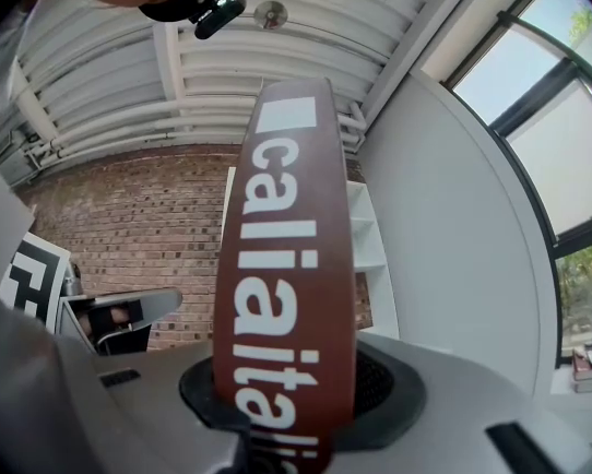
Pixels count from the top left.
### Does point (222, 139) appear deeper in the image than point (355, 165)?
Nope.

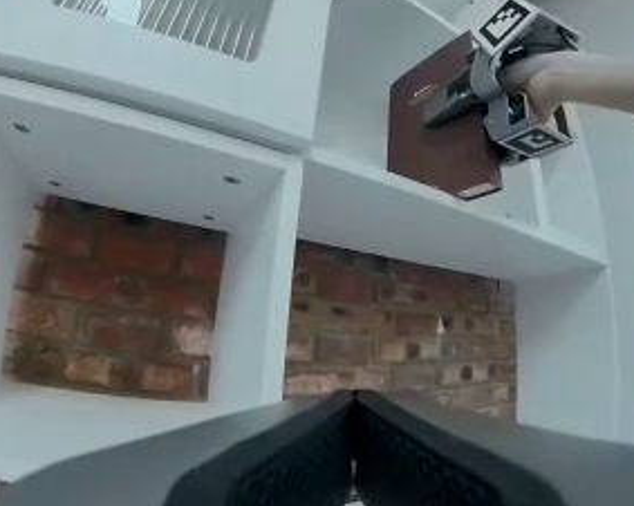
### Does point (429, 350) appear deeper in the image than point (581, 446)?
Yep.

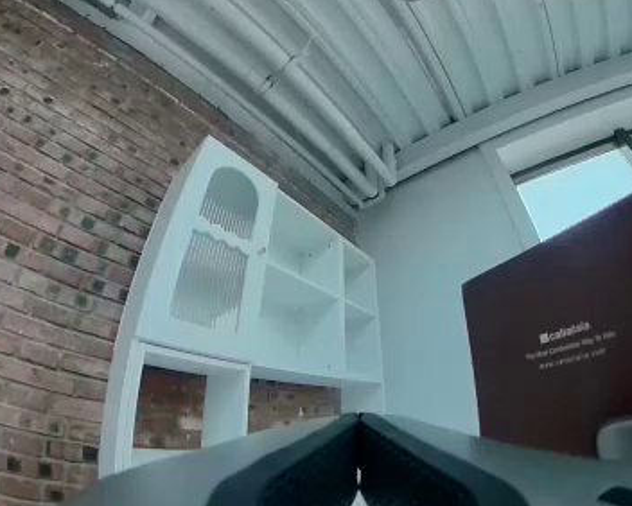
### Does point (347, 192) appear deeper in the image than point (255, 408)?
Yep.

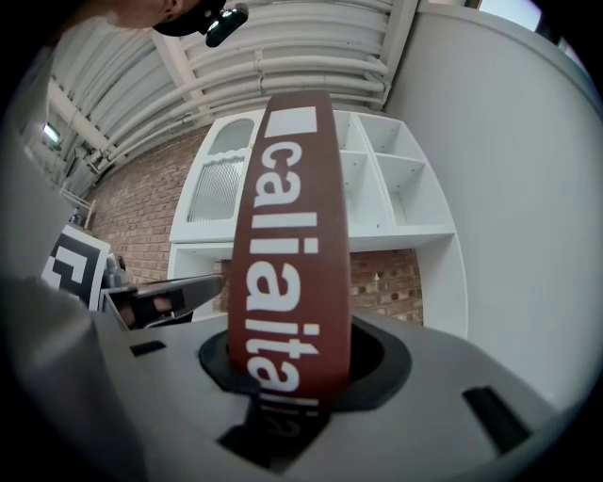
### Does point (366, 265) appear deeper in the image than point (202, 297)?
Yep.

